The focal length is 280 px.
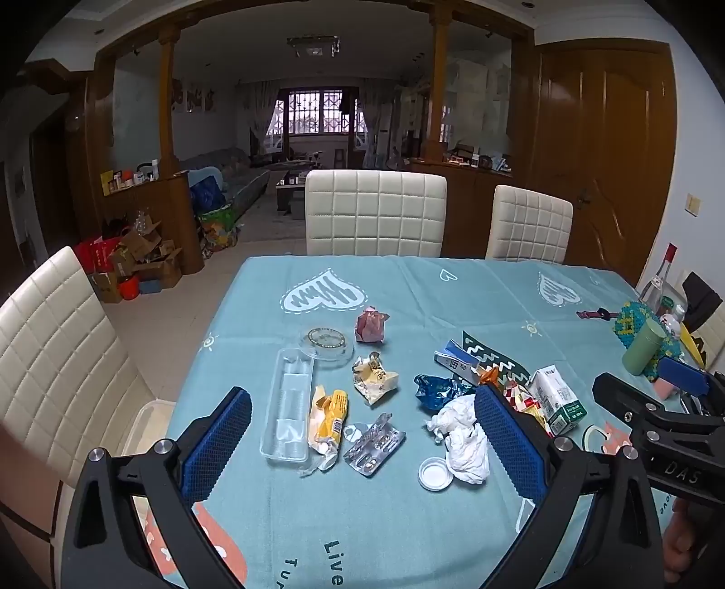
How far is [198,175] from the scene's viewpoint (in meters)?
2.175

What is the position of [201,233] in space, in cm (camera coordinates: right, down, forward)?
(-154.1, -71.7, 228.7)

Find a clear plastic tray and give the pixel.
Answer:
(287, 405)

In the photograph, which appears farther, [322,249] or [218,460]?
[322,249]

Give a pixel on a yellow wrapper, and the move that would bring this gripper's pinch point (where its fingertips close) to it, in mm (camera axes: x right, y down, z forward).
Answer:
[328, 416], offset (-40, 93, 178)

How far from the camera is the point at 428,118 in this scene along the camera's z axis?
1673mm

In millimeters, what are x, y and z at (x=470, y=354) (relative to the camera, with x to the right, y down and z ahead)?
(163, 70, 394)

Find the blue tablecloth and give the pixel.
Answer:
(408, 290)

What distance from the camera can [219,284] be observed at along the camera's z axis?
195.1cm

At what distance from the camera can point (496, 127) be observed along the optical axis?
184.4 cm

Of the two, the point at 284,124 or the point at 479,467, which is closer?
the point at 479,467

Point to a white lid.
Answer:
[434,474]

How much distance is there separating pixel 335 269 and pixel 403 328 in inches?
9.38

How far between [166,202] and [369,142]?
451.9cm

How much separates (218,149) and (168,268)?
11.104ft

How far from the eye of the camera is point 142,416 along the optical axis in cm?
42.3

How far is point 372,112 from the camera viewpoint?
4.684 m

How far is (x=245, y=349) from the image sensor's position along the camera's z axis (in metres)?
0.416

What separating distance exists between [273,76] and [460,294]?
5941 millimetres

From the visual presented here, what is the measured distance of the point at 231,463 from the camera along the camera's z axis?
0.263 metres

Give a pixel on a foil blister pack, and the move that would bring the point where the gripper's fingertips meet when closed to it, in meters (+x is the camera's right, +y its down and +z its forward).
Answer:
[373, 444], offset (0.013, 0.126, 0.169)

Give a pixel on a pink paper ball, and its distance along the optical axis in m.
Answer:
(370, 324), 0.409 m
